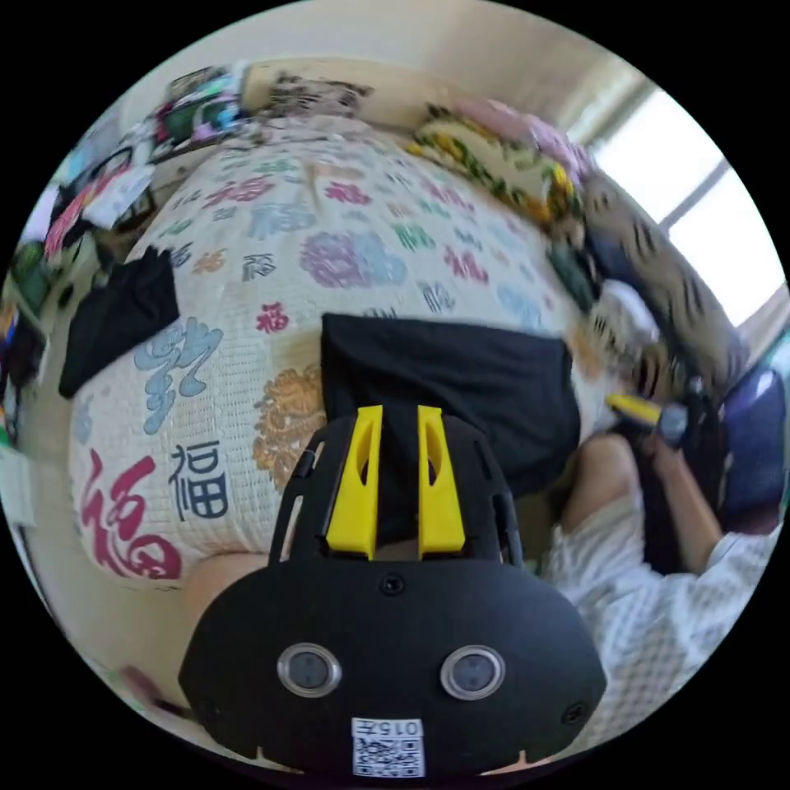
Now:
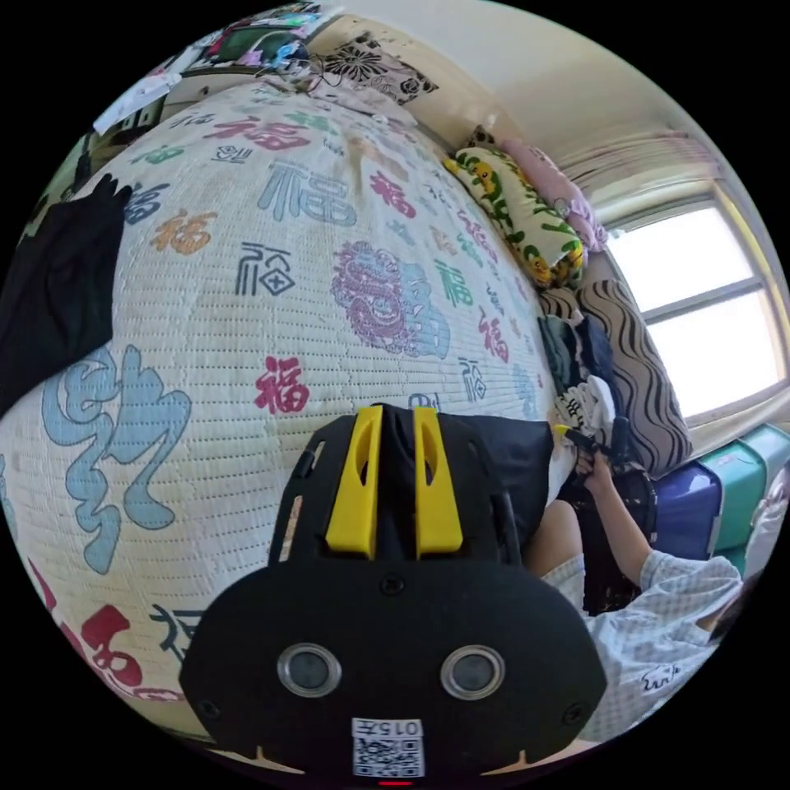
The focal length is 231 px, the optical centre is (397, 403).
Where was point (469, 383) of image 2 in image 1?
[432, 299]
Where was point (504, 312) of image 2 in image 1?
[482, 247]
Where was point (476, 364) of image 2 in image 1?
[441, 286]
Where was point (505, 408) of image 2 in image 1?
[487, 318]
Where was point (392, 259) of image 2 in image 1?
[346, 235]
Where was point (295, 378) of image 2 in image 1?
[279, 312]
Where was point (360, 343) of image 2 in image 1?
[321, 287]
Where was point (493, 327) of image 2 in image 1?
[464, 259]
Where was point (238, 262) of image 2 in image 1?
[242, 267]
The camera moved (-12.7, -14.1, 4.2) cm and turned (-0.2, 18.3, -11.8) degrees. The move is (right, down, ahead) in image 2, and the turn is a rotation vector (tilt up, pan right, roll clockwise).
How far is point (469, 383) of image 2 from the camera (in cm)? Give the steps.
In image 1: (432, 299)
Lens distortion: small
Corrected for the turn = (432, 299) rotated by (0.2, -18.3, 11.8) degrees = (379, 301)
Disparity in x = 379 − 469 = -90 px
Pixels from centre = 379 − 397 = -18 px
Depth = (focal length × move right − pixels from centre × move ahead) / disparity = (231 × (-12.7) − (-18) × 4.2) / (-90) = (-2933.7 − (-75.6)) / (-90) = -2858.1 / (-90) = 31.8 cm
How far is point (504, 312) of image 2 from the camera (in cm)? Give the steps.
In image 1: (482, 247)
Lens distortion: too large to triangulate
Estimated depth ≈ 49.2 cm
